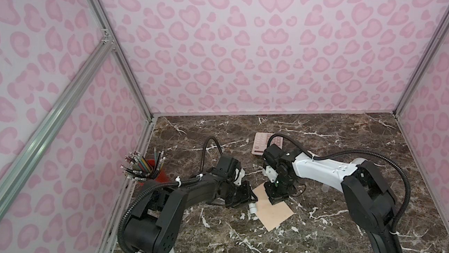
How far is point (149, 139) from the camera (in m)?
1.158
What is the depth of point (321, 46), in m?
1.015
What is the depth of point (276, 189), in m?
0.851
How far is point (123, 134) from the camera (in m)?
1.081
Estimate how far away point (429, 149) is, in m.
1.060
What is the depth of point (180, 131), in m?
1.179
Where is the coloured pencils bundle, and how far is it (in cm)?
(135, 167), 85.7 cm
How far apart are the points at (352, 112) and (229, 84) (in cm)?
59.8
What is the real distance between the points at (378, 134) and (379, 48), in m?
0.365
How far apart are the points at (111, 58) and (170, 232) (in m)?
0.793
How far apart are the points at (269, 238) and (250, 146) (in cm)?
38.3
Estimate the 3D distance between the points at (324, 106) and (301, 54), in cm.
31.6
